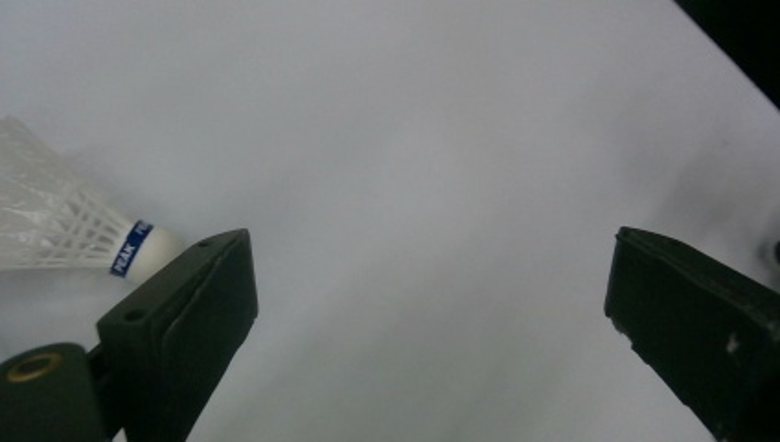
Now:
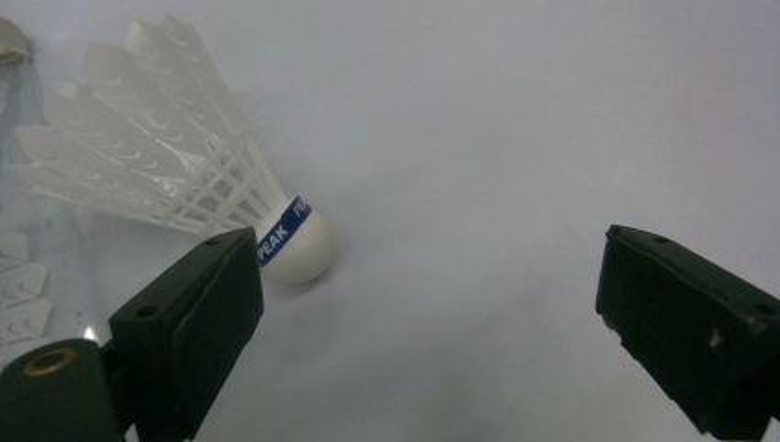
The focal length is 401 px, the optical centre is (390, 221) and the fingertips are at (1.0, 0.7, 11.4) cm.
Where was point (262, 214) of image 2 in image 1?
[111, 238]
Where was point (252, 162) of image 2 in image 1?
[93, 205]
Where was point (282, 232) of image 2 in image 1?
[130, 249]
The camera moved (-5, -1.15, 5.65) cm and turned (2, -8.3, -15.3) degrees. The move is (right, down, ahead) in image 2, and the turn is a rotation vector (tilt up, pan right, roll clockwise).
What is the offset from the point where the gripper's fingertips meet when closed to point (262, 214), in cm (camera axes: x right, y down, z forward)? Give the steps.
Match in image 1: (111, 238)
Lens distortion: small
With the camera's turn undone = (111, 238) rotated by (-2, 8.3, 15.3) degrees = (193, 189)
Shift in x = 193 - 262 = -69 px
Pixels from centre = 193 - 390 = -197 px
Depth = (focal length * move right - pixels from centre * move ahead) / shift = (401 * (-5) - (-197) * 5.65) / (-69) = (-2005 - (-1113.05)) / (-69) = -891.95 / (-69) = 12.9 cm
Right of the camera = (x - centre x) * depth / focal length = (262 - 390) * 12.9 / 401 = -4.1 cm
Down from the camera = (y - centre y) * depth / focal length = (214 - 221) * 12.9 / 401 = -0.2 cm
From the fingertips = (right, down, depth) - fingertips = (-4.1, -0.2, 12.9) - (1.0, 0.7, 11.4) = (-5.1, -0.9, 1.5) cm
If I closed now, would that point be between the fingertips? no
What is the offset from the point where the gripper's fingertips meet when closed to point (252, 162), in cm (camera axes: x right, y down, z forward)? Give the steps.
Match in image 1: (93, 205)
Lens distortion: small
With the camera's turn undone = (93, 205) rotated by (-2, 8.3, 15.3) degrees = (186, 156)
Shift in x = 186 - 252 = -66 px
Pixels from centre = 186 - 390 = -204 px
Depth = (focal length * move right - pixels from centre * move ahead) / shift = (401 * (-5) - (-204) * 5.65) / (-66) = (-2005 - (-1152.6)) / (-66) = -852.4 / (-66) = 12.9 cm
Right of the camera = (x - centre x) * depth / focal length = (252 - 390) * 12.9 / 401 = -4.4 cm
Down from the camera = (y - centre y) * depth / focal length = (162 - 221) * 12.9 / 401 = -1.9 cm
From the fingertips = (right, down, depth) - fingertips = (-4.4, -1.9, 12.9) - (1.0, 0.7, 11.4) = (-5.4, -2.6, 1.5) cm
If I closed now, would that point be between the fingertips? no
